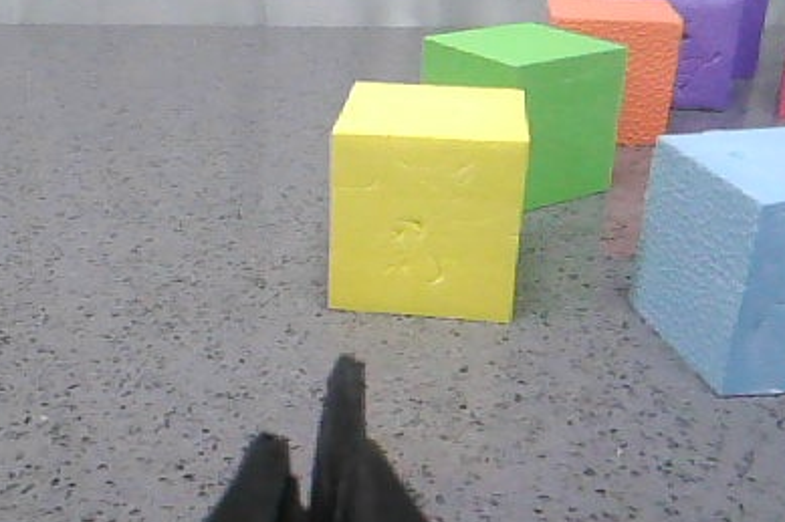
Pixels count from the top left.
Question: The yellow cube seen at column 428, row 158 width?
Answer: about 0.059 metres

